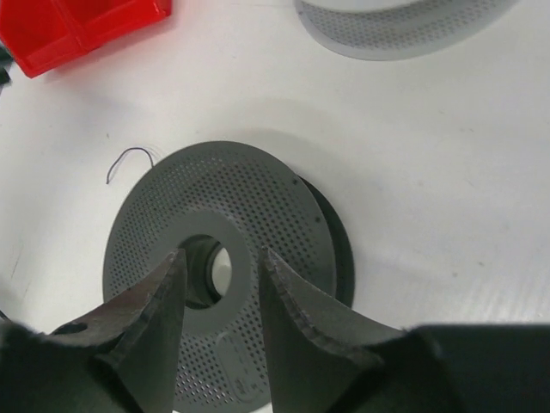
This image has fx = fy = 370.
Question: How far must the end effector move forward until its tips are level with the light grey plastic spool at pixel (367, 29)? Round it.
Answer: 22 centimeters

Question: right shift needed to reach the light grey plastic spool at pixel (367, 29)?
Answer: Yes

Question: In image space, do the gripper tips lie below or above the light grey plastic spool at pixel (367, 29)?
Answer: Below

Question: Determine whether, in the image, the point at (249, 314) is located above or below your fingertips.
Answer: Below

